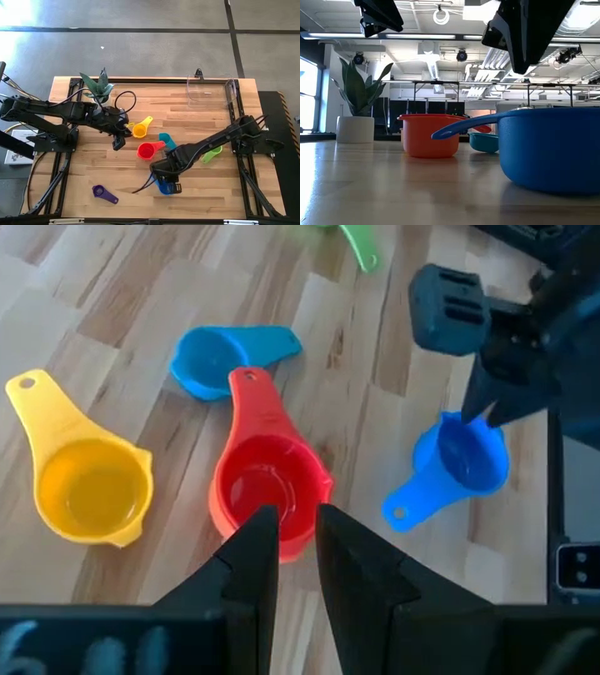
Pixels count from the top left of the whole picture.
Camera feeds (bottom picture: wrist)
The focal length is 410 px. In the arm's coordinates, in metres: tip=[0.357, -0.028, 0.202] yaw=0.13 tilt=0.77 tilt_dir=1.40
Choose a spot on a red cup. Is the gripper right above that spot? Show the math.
Red cup: at (268, 485)
Where the gripper would land: (198, 582)
Gap right in the picture: about 0.049 m
Gap up in the picture: about 0.074 m
Picture right, in the arm's axes = (cos(yaw), sin(yaw)) = (cos(0.13), sin(0.13)) = (0.992, 0.130)
Picture up, in the arm's axes = (-sin(yaw), cos(yaw)) = (-0.130, 0.992)
Move = gap right * picture right + gap up * picture up = 0.049 * (0.992, 0.130) + 0.074 * (-0.130, 0.992) = (0.039, 0.080) m
Target = tip + move = (0.357, -0.028) + (0.039, 0.080) = (0.396, 0.052) m
Distance to move = sqrt(0.039^2 + 0.080^2) = 0.089 m
Lined up (within 0.02 m)? 0.089 >= 0.02, so no
